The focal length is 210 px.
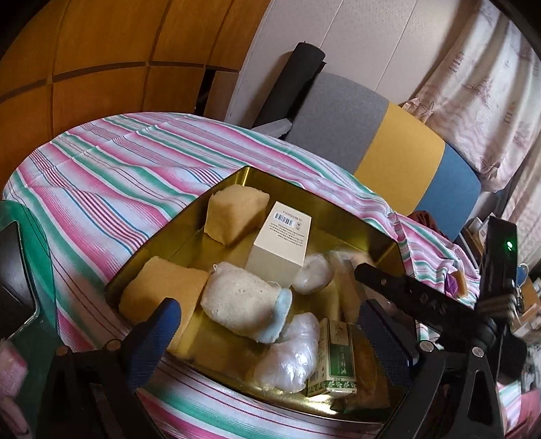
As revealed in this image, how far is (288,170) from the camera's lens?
47.5cm

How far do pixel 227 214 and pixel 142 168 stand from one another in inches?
7.42

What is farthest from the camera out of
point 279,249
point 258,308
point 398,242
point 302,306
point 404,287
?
point 398,242

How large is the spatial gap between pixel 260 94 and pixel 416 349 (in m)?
1.431

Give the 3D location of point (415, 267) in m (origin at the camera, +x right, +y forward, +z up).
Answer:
(0.324, 0.387, -0.099)

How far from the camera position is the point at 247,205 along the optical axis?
0.243 m

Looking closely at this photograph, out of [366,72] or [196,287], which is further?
[366,72]

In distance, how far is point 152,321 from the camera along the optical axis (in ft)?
0.247

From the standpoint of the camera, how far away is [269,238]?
0.205m

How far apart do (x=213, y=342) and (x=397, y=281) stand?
157 mm

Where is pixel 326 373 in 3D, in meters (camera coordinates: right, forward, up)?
(0.043, 0.128, -0.117)

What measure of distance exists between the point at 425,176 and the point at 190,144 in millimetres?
1044

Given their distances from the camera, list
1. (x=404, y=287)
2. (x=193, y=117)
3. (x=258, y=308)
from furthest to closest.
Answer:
(x=193, y=117) > (x=258, y=308) > (x=404, y=287)

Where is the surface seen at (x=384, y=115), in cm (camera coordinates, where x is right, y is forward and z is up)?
(54.7, 84.0, 51.7)

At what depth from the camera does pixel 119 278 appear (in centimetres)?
12.3

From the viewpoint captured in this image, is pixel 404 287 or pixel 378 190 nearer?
pixel 404 287

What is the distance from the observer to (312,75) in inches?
36.93

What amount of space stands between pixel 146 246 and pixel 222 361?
11.5 centimetres

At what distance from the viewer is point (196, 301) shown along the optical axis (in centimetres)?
14.9

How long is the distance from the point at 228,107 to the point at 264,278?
137.9 cm

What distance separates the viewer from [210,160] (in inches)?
15.85

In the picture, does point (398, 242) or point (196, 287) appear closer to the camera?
point (196, 287)

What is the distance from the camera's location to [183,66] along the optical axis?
0.689 metres
